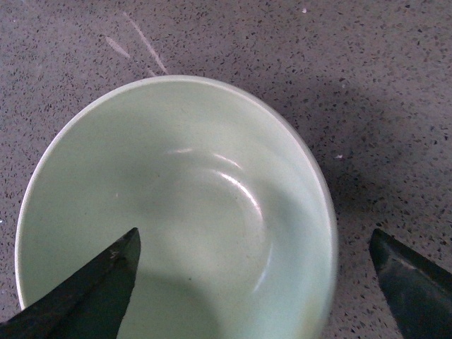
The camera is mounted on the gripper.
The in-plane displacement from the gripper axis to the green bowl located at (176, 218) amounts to 3.7 centimetres left and 3.7 centimetres down.
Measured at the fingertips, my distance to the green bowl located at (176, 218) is 7.5 centimetres.
